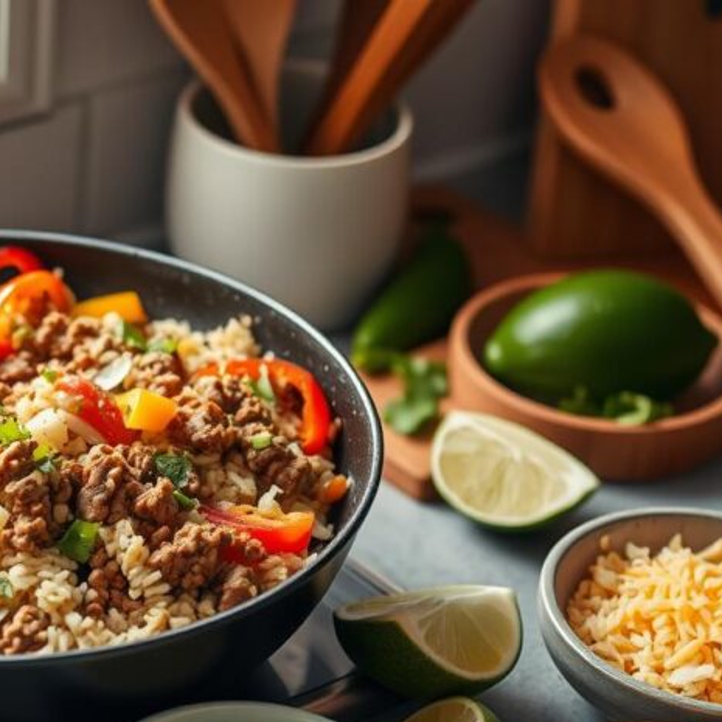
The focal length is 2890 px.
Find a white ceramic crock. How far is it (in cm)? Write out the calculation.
Pixel: (291, 204)
Edges: (170, 156), (396, 249)
Apparent size = sqrt((396 - 170)^2 + (249 - 156)^2) = 244 px
Real size ≈ 10.4 cm
Depth = focal length * real size / apparent size = 2890 * 10.4 / 244 = 123.2 cm
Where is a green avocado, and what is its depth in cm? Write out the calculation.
Pixel: (600, 339)
Edges: (483, 348), (711, 333)
Apparent size = sqrt((711 - 483)^2 + (348 - 333)^2) = 228 px
Real size ≈ 9.3 cm
Depth = focal length * real size / apparent size = 2890 * 9.3 / 228 = 117.9 cm
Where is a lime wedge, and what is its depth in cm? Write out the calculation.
Pixel: (432, 638)
Edges: (339, 642), (519, 637)
Apparent size = sqrt((519 - 339)^2 + (642 - 637)^2) = 180 px
Real size ≈ 6.4 cm
Depth = focal length * real size / apparent size = 2890 * 6.4 / 180 = 102.8 cm
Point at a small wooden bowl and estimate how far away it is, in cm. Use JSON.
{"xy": [601, 435], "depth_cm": 116.8}
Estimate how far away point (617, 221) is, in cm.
132.3
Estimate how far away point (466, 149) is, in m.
1.417
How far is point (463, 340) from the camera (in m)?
1.214
